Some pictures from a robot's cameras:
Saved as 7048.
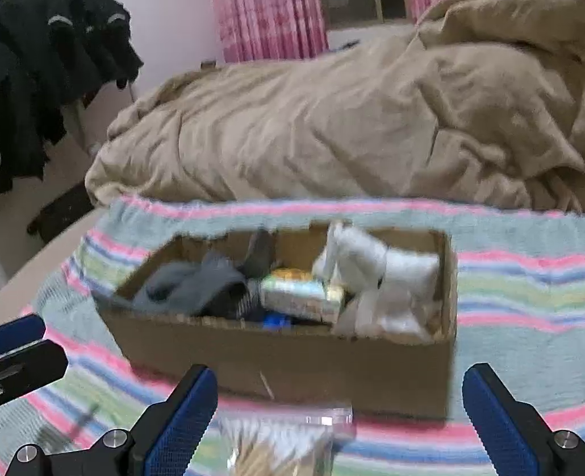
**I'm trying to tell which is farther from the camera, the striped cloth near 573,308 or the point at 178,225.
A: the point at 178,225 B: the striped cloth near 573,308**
A

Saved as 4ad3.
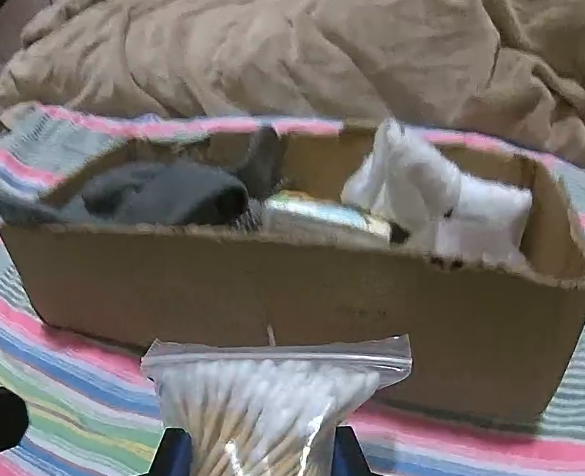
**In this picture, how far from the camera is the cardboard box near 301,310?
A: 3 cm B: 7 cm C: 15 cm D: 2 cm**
C

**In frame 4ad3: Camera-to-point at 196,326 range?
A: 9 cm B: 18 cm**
B

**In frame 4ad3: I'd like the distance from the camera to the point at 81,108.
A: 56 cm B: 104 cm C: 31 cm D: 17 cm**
A

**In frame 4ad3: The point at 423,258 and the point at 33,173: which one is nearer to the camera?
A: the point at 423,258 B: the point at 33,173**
A

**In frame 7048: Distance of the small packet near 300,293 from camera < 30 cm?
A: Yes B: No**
A

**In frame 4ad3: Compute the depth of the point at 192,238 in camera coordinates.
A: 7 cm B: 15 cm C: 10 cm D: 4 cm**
B

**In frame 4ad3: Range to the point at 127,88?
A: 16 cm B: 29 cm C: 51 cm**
C

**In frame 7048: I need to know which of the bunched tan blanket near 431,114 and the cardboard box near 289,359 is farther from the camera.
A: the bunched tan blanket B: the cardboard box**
A

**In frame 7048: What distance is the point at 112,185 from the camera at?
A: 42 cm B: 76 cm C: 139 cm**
B

